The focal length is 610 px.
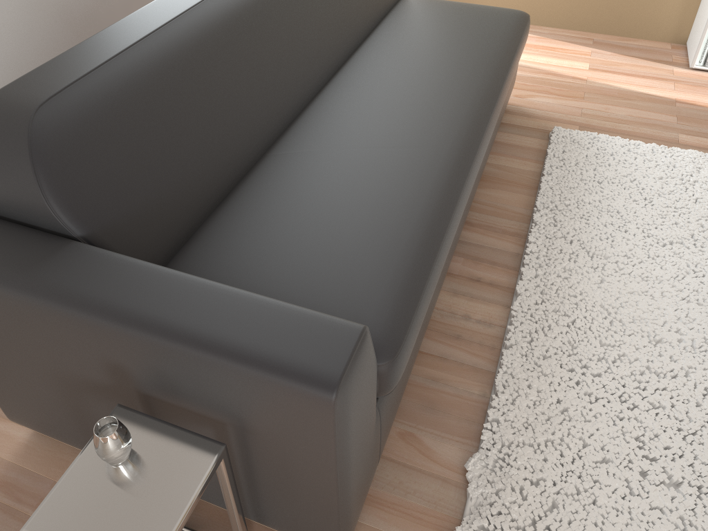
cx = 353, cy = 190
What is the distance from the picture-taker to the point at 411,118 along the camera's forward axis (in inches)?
74.6

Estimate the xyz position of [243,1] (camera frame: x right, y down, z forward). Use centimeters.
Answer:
(-33, -56, 180)

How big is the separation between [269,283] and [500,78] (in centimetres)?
121

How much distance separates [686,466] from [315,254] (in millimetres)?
1029

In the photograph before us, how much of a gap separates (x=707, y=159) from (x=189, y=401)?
7.49 ft

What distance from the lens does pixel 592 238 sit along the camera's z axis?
6.93 ft

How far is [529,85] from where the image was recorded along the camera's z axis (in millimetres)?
3071

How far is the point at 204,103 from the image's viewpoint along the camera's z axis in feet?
5.11

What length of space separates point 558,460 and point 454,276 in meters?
0.67

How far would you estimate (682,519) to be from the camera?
1.38 meters

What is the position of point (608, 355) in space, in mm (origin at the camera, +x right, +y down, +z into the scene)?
(722, 467, 1724)

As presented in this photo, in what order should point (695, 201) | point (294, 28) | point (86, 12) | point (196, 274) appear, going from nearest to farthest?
point (196, 274) < point (294, 28) < point (695, 201) < point (86, 12)

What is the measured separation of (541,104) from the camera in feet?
9.58

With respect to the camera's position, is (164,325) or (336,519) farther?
(336,519)

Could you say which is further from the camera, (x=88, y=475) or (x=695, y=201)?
(x=695, y=201)

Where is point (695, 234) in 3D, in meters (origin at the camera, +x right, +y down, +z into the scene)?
(1.19, 0.15, 2.12)

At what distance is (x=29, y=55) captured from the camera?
2211 mm

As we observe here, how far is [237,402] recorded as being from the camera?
40.7 inches

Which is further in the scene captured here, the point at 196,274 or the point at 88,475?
the point at 196,274

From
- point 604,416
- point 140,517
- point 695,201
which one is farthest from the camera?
point 695,201

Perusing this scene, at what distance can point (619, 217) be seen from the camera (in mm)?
2195

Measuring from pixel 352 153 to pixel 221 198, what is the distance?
400 millimetres

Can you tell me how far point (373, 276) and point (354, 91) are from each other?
2.81ft
